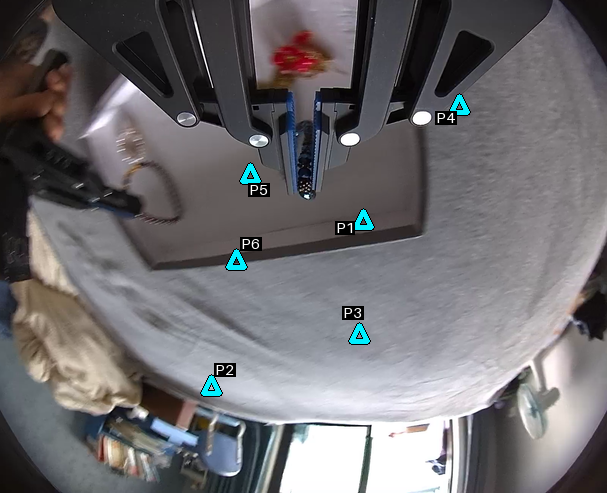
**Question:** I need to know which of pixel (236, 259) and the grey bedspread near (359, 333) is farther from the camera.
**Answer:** The grey bedspread near (359, 333).

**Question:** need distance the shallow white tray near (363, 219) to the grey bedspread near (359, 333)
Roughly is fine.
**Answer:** 0.17 m.

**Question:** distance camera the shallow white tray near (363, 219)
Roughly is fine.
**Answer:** 0.18 m.

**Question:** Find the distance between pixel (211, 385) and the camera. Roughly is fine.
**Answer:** 0.60 m.

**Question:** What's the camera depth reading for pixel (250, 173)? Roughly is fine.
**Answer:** 0.18 m.

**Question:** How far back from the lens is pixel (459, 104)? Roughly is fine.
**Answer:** 0.11 m.

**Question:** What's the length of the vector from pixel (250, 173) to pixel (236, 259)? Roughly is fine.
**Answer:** 0.08 m.

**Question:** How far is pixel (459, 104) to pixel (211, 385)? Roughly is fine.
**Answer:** 0.83 m.

